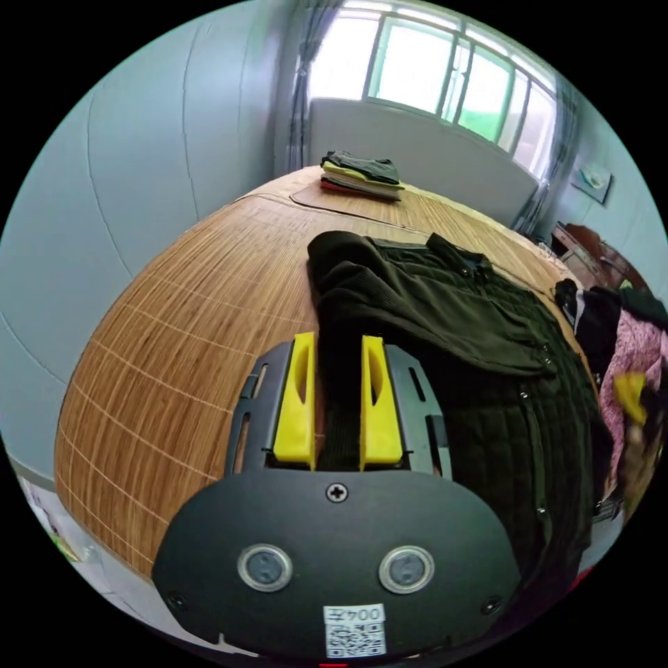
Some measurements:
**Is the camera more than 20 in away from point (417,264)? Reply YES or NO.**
NO

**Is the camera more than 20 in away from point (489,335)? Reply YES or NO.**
NO

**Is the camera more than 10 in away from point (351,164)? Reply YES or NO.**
YES

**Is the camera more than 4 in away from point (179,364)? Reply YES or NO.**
YES

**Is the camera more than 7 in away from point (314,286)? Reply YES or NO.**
YES

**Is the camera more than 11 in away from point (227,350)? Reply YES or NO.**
NO

